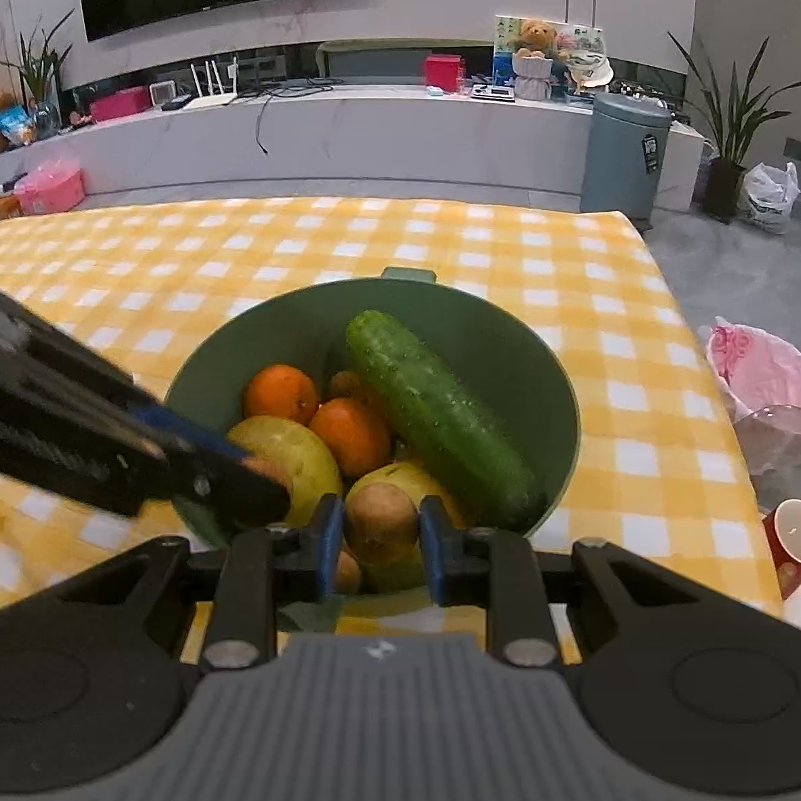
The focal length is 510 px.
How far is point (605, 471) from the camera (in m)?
0.280
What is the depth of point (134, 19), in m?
1.431
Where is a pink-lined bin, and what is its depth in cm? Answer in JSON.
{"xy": [763, 370], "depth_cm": 65.6}
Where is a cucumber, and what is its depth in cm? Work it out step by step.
Location: (437, 415)
Endpoints: (409, 449), (474, 394)
Size in the image = √((474 - 409)² + (449 - 394)²) = 85 px
Actual size ≈ 3.7 cm
Depth = focal length × actual size / size in the image = 510 × 3.7 / 85 = 22.2 cm
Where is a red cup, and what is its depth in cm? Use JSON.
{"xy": [797, 537], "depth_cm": 37.0}
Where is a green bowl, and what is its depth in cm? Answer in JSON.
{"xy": [525, 363], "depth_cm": 25.1}
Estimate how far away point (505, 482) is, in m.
0.187
